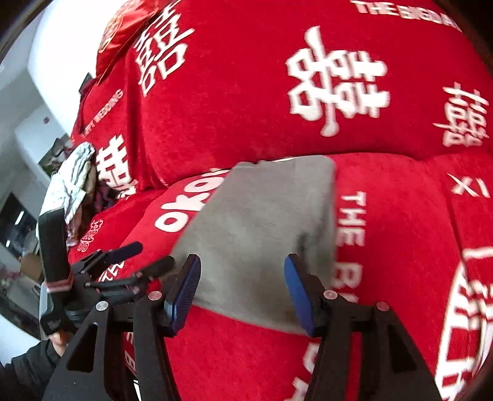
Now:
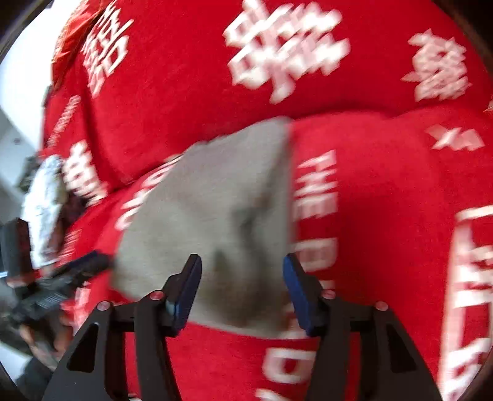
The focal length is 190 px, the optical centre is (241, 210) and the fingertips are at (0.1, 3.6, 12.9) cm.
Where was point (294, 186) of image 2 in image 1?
[334, 215]
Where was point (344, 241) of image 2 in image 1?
[368, 265]
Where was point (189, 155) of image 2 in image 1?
[239, 172]
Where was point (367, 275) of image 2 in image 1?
[382, 294]
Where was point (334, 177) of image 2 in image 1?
[366, 211]
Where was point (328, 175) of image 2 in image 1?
[362, 209]
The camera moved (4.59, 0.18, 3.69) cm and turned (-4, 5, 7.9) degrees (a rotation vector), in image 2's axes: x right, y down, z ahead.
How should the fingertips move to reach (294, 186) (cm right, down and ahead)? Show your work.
Match in image 1: (334, 215)
Lens distortion: too large to triangulate
Depth ≈ 21.2 cm
Right of the camera = (x - centre x) · depth / focal length = (294 - 241) · 21.2 / 190 = 5.9 cm
Down from the camera = (y - centre y) · depth / focal length = (186 - 210) · 21.2 / 190 = -2.7 cm
From the fingertips = (right, down, depth) - fingertips = (5.9, -2.7, 21.2) - (0.1, 3.6, 12.9) = (5.8, -6.3, 8.3) cm
Would the fingertips close on that exact spot? no
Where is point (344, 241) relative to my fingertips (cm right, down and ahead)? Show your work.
Match in image 1: (368, 265)
Lens distortion: too large to triangulate
Depth ≈ 14.8 cm
Right of the camera ≈ 9.0 cm
Down from the camera ≈ 2.7 cm
From the fingertips = (right, down, depth) - fingertips = (9.0, 2.7, 14.8) - (0.1, 3.6, 12.9) = (8.9, -0.9, 1.9) cm
Would the fingertips close on that exact spot? no
